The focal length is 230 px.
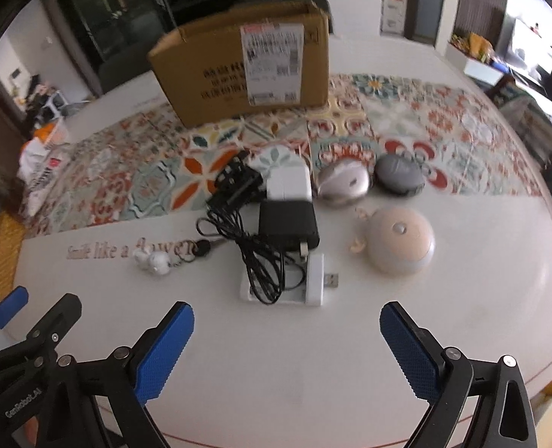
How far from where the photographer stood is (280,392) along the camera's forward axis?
17.1 centimetres

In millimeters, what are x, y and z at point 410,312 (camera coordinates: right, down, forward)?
(128, 83, 184)

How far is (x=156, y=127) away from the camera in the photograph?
1.245 feet

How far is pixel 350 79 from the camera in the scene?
0.363 m

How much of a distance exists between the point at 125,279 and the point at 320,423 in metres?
0.273

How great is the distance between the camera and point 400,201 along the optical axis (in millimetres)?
236

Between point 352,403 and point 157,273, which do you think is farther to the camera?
point 157,273

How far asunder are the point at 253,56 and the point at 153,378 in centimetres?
32.7

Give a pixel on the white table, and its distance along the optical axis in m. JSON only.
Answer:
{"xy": [320, 374], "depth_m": 0.174}

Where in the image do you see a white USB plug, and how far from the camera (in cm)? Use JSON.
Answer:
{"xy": [316, 278], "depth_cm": 19.9}

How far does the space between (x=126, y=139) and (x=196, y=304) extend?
386 millimetres

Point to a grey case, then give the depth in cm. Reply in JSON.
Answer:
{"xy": [398, 174], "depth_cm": 22.2}

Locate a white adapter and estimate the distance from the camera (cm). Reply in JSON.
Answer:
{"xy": [289, 183], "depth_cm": 23.3}

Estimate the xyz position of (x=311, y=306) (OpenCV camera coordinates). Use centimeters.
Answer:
(3.2, 7.6, 20.3)

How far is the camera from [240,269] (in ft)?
0.755

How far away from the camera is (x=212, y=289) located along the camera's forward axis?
0.225 meters

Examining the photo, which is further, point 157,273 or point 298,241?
point 157,273

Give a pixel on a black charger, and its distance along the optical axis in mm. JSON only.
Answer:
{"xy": [287, 224], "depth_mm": 213}

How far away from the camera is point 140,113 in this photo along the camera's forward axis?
0.429 metres

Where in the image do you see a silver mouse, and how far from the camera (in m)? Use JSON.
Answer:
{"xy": [343, 183], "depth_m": 0.225}

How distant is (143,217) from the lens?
0.283 metres

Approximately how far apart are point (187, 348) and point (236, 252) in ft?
0.373
